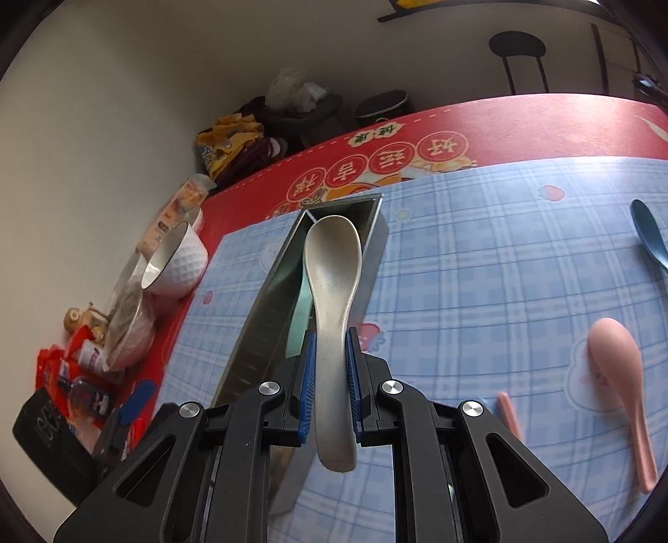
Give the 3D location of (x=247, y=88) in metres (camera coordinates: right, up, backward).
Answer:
(-0.397, 0.916, -0.959)

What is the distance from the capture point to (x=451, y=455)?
0.058 metres

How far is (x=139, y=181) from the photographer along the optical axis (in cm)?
63.1

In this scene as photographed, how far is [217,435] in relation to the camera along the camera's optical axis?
6.3cm

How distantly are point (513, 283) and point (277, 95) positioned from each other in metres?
1.018

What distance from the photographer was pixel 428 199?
244mm

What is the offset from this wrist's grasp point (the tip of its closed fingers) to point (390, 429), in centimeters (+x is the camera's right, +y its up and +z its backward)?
(1.7, -0.8, 6.5)

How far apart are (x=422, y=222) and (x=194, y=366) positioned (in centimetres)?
32.0

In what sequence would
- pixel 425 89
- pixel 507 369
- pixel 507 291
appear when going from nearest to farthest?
1. pixel 507 369
2. pixel 507 291
3. pixel 425 89

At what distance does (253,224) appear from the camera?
0.413 m

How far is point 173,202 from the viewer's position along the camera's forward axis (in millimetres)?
620

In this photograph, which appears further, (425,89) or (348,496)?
(425,89)

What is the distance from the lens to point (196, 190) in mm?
672

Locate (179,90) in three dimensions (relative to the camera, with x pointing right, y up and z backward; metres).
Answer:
(-0.615, 0.771, -0.715)

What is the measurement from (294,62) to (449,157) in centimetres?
101.6

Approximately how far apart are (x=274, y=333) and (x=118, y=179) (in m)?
0.779

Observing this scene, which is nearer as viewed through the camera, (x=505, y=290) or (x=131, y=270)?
(x=505, y=290)

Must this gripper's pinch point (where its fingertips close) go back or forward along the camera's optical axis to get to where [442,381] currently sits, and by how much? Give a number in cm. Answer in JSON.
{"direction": "forward", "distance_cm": 2.0}

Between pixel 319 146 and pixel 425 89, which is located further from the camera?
pixel 425 89

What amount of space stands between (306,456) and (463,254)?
0.197m

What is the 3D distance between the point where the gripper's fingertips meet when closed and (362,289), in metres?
0.080

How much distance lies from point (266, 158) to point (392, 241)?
0.643 meters

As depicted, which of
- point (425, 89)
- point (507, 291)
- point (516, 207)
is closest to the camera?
point (507, 291)

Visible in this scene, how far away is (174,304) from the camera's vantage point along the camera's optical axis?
0.421m

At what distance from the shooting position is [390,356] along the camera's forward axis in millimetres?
179

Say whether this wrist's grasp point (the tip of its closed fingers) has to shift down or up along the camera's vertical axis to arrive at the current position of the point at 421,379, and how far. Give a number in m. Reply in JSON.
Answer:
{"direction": "down", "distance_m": 0.032}

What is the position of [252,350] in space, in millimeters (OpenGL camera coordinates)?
(-68, -65, -217)
